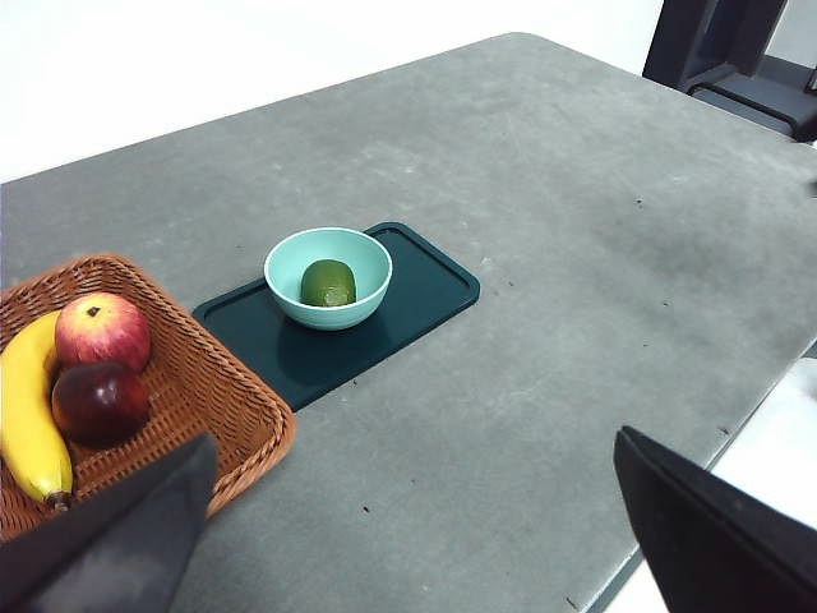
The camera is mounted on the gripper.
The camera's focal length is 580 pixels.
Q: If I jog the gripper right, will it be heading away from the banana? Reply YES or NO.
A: YES
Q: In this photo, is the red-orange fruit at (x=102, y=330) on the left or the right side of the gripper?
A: Left
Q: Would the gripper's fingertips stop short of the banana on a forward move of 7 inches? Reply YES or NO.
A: YES
